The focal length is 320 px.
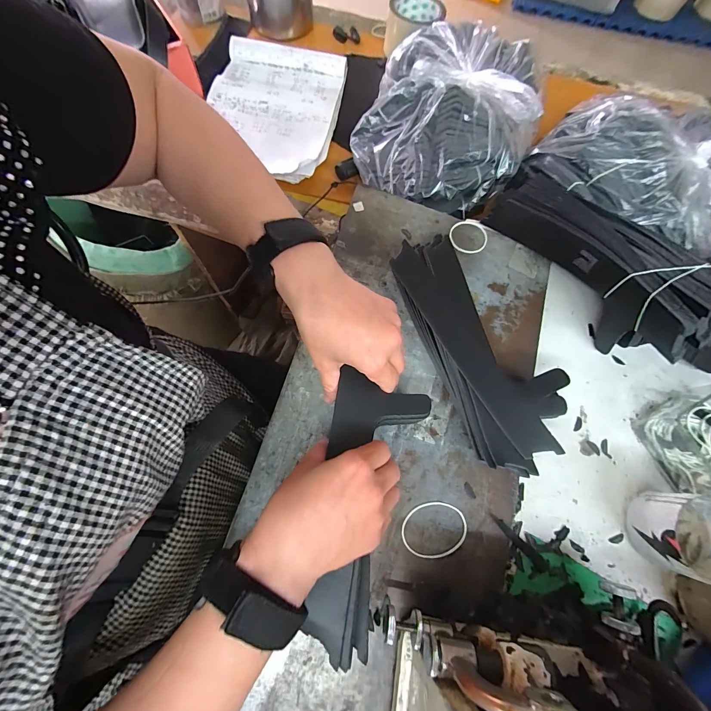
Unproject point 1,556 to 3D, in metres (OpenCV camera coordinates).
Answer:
(-0.134, 0.076, 0.122)

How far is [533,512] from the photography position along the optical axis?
1.027 ft

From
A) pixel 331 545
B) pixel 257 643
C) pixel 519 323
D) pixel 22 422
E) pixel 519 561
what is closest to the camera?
pixel 22 422

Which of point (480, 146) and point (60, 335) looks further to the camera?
point (480, 146)

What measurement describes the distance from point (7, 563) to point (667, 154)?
2.129 ft

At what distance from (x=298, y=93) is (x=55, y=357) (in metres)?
0.547

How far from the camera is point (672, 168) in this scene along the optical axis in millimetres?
387

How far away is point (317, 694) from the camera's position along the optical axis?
0.262m

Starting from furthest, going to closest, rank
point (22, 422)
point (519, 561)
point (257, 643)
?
point (519, 561), point (257, 643), point (22, 422)

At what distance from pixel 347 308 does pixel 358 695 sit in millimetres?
313

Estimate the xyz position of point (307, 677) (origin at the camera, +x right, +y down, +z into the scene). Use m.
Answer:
(-0.039, 0.264, 0.265)

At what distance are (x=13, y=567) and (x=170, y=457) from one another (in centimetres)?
7.2

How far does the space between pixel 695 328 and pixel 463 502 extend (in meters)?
0.254

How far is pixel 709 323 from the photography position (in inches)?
11.13

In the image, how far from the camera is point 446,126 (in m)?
0.391

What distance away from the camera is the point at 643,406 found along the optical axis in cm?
35.0

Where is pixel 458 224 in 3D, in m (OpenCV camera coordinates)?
(0.126, -0.161, 0.397)

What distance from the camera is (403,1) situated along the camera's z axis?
0.556 m

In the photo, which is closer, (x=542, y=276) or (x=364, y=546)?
(x=364, y=546)

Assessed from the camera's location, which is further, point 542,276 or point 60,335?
point 542,276

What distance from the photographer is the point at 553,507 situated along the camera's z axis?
0.316 metres

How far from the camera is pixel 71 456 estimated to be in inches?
5.43

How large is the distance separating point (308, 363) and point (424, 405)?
0.129m
